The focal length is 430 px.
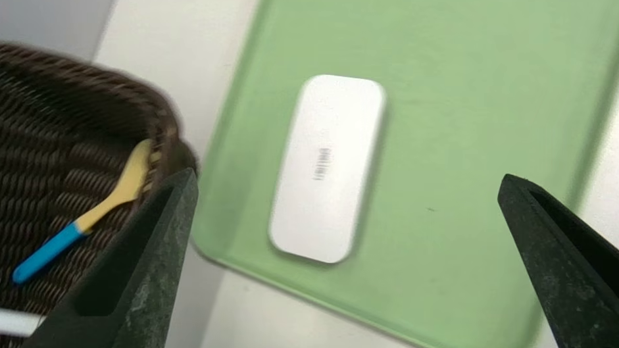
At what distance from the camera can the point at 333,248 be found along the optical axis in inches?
11.21

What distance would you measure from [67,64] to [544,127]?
32.1 cm

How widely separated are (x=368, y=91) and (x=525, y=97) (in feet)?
0.347

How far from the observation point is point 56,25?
380 mm

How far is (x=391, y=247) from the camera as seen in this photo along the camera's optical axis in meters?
0.297

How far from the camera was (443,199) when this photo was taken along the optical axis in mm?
292

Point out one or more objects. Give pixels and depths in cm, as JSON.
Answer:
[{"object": "yellow spoon", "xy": [89, 216], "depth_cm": 36.0}]

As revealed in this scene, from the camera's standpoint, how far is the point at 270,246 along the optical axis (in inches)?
12.87

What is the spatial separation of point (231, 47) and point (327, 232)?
7.57 inches

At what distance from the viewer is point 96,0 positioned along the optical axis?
408 millimetres

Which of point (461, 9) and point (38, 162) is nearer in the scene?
point (461, 9)

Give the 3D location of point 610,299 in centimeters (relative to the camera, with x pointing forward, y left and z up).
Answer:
(7.5, -5.6, -2.3)

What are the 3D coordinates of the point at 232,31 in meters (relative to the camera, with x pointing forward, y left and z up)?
(0.380, 0.067, 0.124)

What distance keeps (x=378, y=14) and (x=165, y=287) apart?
11.59 inches

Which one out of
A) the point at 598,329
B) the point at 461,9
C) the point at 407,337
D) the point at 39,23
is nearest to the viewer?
the point at 598,329

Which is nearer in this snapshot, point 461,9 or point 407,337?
point 407,337

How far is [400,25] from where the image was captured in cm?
32.6

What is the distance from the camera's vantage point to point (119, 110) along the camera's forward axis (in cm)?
31.3
